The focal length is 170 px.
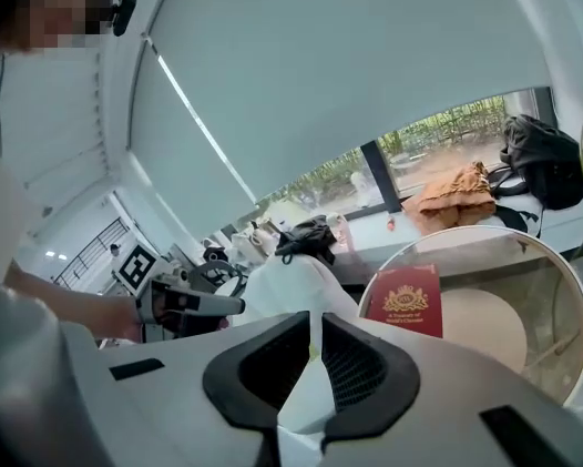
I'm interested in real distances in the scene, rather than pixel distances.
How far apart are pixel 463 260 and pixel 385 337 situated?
0.653 meters

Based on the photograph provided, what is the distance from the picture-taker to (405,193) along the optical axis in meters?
0.753

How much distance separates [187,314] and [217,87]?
3.776 feet

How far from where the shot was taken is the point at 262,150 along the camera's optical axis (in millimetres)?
907

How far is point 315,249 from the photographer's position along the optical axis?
0.840 m

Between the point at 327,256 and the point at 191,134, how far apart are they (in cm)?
133.4

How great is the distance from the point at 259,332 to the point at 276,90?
92.7 centimetres

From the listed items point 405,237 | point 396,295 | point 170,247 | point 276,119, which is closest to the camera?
point 396,295

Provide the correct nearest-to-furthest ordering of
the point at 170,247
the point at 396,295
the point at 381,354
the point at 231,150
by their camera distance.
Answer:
the point at 381,354
the point at 396,295
the point at 231,150
the point at 170,247

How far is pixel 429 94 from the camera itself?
0.379m

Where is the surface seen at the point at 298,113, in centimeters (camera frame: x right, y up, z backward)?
(2.0, 55.5, -68.2)

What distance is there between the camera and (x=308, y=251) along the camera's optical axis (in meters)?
0.803

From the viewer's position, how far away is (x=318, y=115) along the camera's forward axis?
2.125 ft

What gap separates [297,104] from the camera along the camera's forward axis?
659 millimetres

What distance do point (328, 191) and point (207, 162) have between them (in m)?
0.984

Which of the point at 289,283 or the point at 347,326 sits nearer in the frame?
the point at 347,326

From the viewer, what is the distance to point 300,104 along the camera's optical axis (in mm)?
651

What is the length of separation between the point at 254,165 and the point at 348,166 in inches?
25.78

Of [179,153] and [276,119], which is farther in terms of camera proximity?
[179,153]

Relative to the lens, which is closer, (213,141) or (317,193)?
(213,141)

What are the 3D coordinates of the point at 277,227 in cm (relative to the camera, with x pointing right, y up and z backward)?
(-10.5, 4.1, -126.8)

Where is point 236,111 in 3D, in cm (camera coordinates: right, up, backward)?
(-32.9, 68.6, -82.2)

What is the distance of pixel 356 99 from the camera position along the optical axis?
1.743 feet
